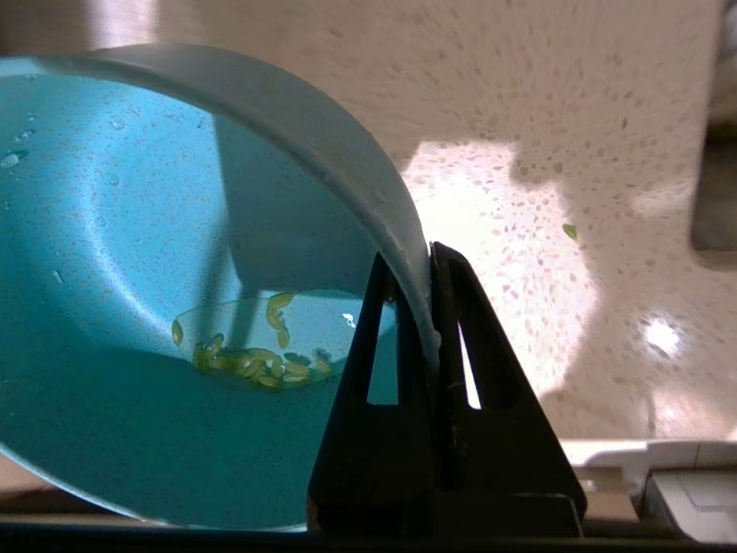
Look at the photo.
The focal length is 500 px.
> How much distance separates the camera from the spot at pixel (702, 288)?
22.0 cm
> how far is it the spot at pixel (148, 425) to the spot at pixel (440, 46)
17.1 cm
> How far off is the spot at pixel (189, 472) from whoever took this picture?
14.3 cm
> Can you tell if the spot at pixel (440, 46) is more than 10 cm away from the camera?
yes
